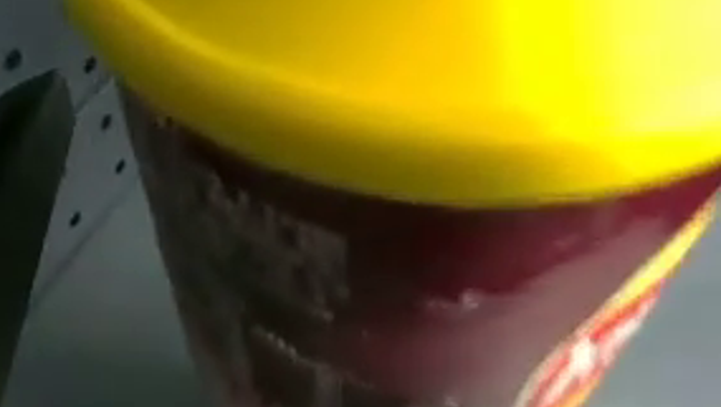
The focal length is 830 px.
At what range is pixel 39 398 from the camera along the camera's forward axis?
0.838ft

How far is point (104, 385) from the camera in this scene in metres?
0.258

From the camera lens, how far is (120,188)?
0.295 m

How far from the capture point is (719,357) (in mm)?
265

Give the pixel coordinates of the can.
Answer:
[411,405]

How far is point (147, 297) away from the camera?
0.277 metres

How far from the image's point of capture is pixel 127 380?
0.851 ft

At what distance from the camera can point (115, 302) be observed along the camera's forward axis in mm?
276

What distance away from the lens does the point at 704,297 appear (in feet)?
0.912

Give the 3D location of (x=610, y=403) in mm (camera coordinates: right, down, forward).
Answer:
(76, 60, 256)
